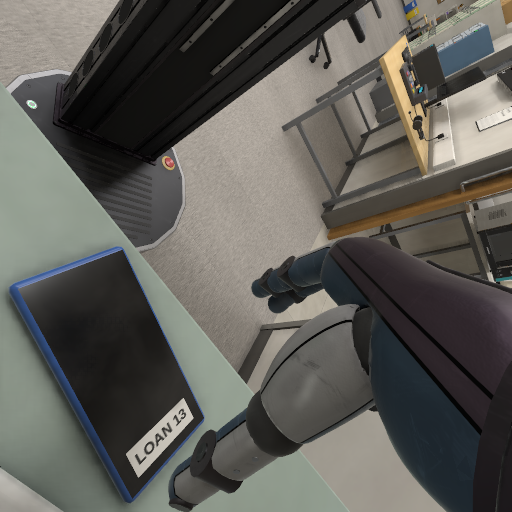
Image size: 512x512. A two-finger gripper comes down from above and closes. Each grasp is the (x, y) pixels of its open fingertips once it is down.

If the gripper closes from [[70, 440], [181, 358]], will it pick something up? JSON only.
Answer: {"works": true}

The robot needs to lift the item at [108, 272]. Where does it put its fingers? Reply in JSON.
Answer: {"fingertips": [[50, 414], [170, 329]]}

